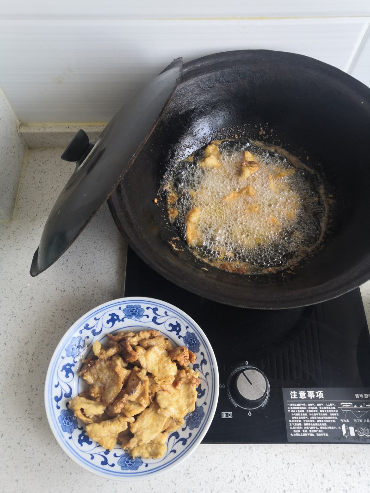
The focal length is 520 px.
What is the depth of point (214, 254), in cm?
70.6
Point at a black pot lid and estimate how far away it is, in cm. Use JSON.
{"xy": [102, 166], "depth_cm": 53.7}
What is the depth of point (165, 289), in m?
0.694
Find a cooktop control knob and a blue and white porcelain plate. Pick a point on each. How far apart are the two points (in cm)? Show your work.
Cooktop control knob: pixel (248, 387), depth ≈ 62.9 cm
Blue and white porcelain plate: pixel (74, 385), depth ≈ 60.9 cm
Difference across the image ≈ 20.5 cm
Depth difference = 62.9 - 60.9 = 2.0 cm
Straight-line distance = √(difference across the image² + depth difference²) = √(20.5² + 2.0²) = 20.6 cm
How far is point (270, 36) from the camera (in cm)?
67.1
